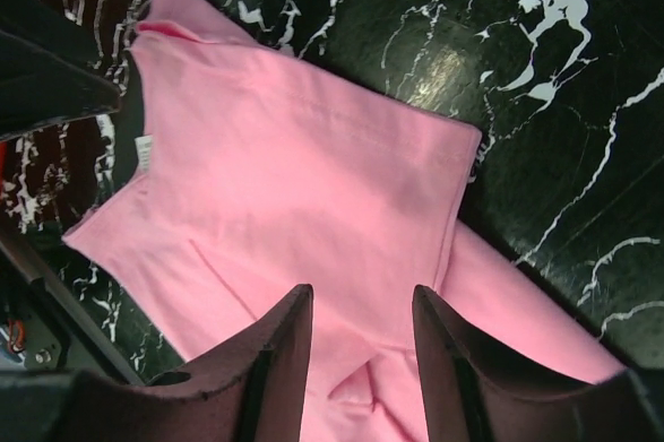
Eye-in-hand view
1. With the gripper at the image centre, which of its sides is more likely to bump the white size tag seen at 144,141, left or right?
left
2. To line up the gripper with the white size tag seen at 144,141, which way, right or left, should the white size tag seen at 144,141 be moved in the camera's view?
right
